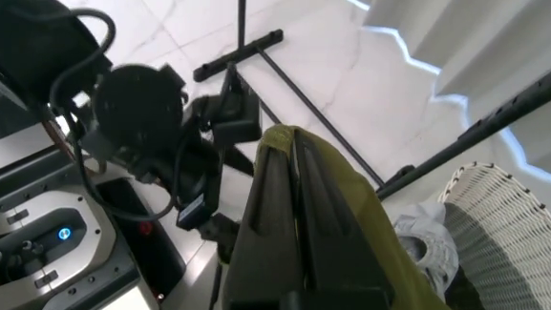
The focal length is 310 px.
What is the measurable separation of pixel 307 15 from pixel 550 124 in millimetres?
964

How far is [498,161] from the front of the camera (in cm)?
114.9

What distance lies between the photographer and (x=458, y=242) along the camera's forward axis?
76.9cm

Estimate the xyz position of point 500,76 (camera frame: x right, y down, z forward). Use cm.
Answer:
(76.6, -26.7, 107.0)

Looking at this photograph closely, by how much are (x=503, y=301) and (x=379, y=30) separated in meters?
1.077

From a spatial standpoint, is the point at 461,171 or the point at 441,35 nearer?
the point at 461,171

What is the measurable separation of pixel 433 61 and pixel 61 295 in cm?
137.6

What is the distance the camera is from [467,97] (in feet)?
3.968

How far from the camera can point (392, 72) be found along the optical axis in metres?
1.260

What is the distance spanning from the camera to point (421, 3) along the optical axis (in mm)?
1168

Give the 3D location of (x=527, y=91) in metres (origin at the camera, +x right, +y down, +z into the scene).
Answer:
(0.379, -0.097, 0.475)

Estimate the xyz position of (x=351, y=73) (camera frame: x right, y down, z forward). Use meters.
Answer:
(0.301, -0.323, 1.232)

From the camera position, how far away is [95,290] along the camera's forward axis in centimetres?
40.3

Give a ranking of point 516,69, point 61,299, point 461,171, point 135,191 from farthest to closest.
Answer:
point 516,69 → point 135,191 → point 461,171 → point 61,299

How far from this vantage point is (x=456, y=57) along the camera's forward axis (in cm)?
116.6

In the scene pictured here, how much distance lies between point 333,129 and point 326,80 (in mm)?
219

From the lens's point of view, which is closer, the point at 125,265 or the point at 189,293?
the point at 125,265

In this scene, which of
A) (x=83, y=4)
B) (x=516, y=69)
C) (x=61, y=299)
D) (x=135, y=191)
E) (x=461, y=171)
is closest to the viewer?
(x=61, y=299)

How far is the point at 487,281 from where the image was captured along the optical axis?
2.400ft

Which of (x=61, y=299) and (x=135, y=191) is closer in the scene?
(x=61, y=299)

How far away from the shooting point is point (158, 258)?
64.6cm

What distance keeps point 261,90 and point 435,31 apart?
68.6cm

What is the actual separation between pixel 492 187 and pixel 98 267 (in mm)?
723
